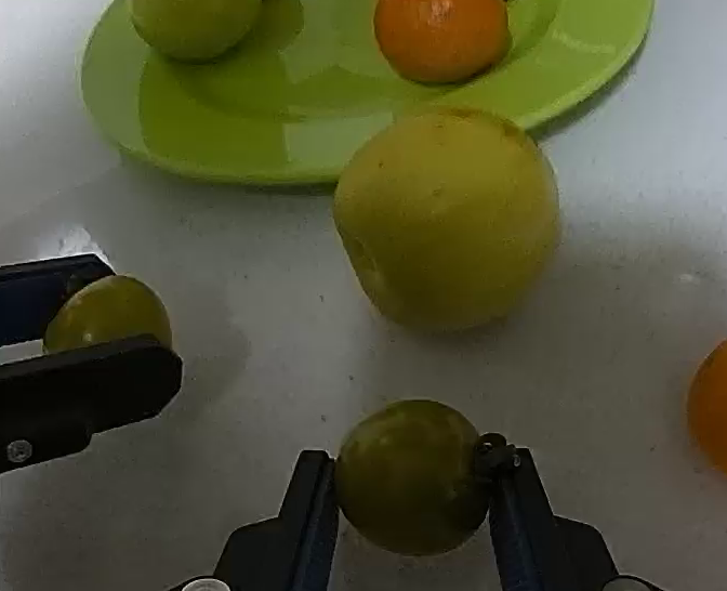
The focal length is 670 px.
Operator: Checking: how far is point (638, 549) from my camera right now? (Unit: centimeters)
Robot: 12.4 centimetres
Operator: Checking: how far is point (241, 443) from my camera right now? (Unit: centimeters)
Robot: 15.6 centimetres
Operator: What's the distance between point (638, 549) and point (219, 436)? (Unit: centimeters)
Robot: 10.0 centimetres
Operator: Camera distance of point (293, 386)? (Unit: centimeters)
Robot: 16.2 centimetres
